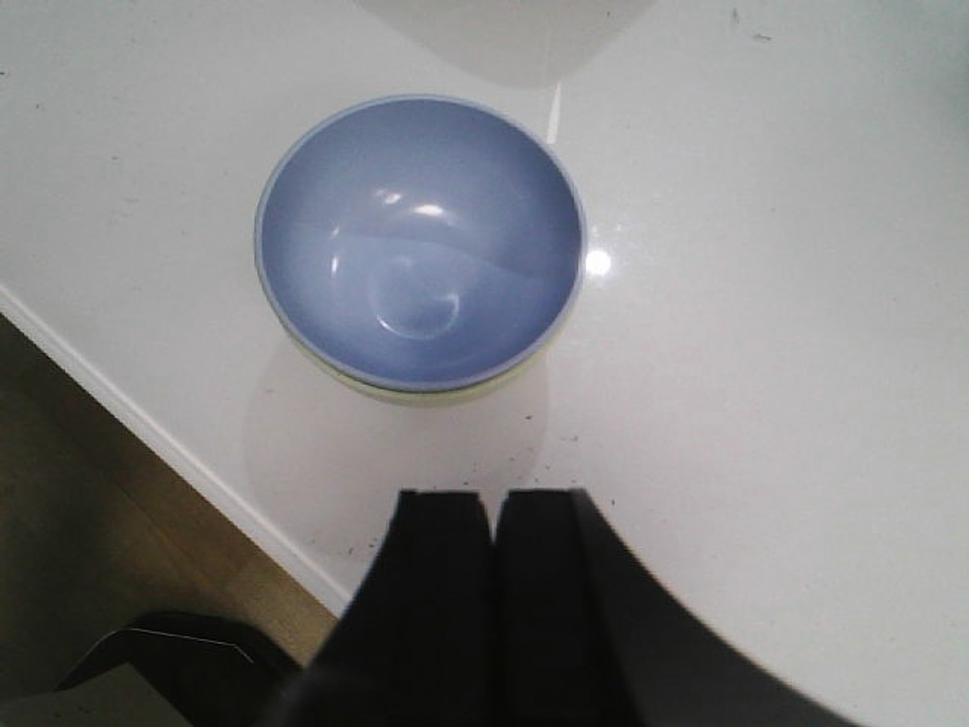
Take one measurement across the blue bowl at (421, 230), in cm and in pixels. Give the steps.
True size: about 13.3 cm
Edges: (256, 244), (583, 244)
Size in pixels = 583 - 256 = 327 px
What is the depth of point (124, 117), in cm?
41.8
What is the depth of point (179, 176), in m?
0.402
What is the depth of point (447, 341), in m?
0.345
